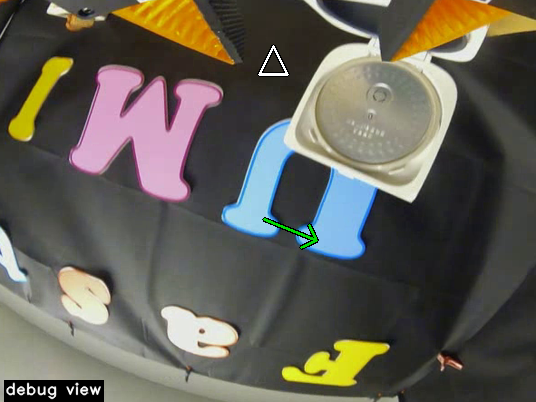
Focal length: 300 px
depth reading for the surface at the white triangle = 22.1 inches
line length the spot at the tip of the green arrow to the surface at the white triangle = 18.2 inches
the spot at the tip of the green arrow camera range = 25.1 inches
